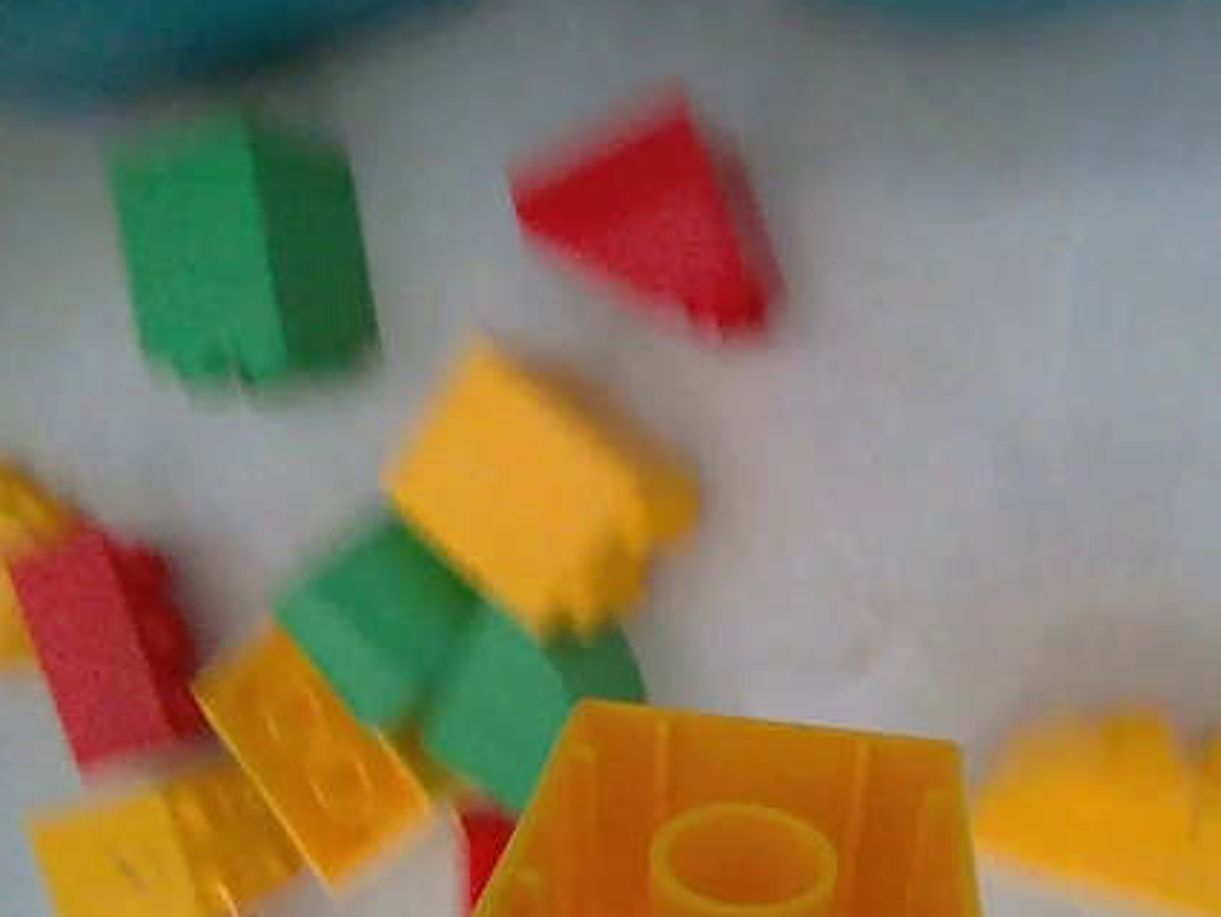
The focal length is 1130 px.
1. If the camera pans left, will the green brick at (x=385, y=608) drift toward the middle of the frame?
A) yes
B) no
A
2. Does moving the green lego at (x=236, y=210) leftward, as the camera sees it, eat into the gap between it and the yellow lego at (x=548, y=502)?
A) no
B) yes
A
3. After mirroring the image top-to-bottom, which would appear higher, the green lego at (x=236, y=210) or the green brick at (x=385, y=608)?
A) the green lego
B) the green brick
B
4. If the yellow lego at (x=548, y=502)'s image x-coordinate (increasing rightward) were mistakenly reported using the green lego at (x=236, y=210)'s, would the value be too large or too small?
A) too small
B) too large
A
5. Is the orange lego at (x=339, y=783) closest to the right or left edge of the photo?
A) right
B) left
B
